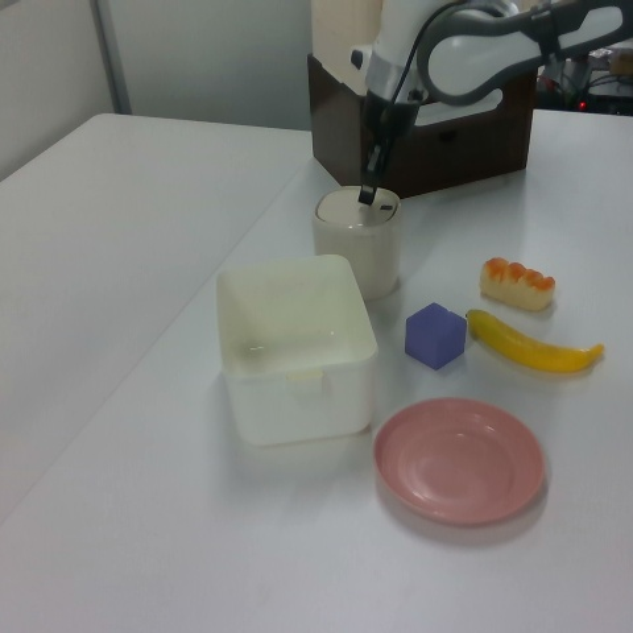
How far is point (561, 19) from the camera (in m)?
0.856
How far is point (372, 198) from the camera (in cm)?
118.7
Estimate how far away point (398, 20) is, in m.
0.989
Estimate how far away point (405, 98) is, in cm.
104.7
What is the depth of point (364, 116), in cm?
109.8
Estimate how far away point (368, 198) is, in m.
1.181
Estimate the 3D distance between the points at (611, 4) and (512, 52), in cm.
10.8
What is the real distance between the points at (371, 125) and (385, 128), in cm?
2.1
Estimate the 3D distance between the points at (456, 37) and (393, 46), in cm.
13.5
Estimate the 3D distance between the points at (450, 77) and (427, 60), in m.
0.034
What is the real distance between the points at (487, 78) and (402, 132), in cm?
20.0
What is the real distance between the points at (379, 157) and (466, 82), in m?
0.219
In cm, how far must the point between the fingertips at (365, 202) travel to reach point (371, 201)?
1.4
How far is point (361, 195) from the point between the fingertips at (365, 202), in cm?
2.3
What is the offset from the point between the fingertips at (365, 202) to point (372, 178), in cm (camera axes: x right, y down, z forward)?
0.3, -2.1, -8.4
